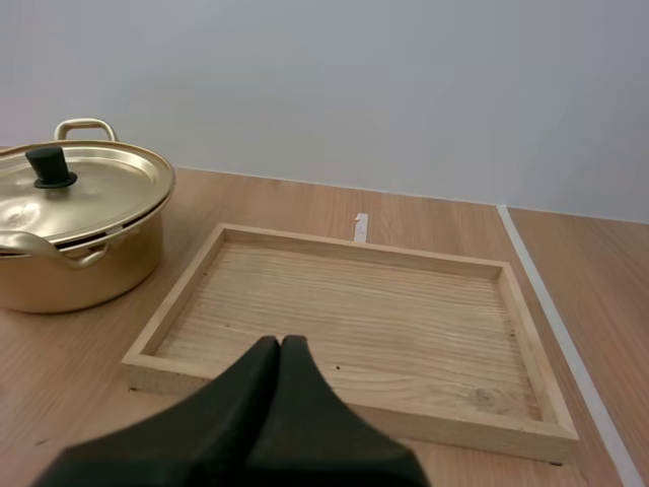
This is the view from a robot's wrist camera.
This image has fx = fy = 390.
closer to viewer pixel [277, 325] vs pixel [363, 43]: Pixel [277, 325]
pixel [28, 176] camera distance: 29.9 cm
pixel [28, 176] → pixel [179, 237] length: 12.5 cm
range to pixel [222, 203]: 43.3 cm
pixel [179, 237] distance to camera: 37.5 cm
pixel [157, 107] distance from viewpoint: 45.6 cm
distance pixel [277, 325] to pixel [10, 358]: 17.3 cm
